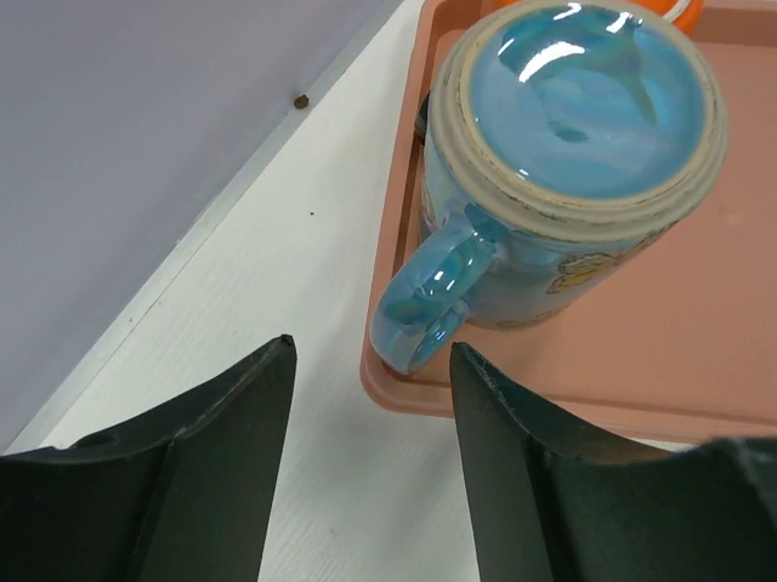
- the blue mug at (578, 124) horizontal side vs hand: Right.
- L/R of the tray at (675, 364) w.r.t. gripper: Right.
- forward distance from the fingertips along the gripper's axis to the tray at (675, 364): 39 mm.
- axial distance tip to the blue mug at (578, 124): 38 mm.
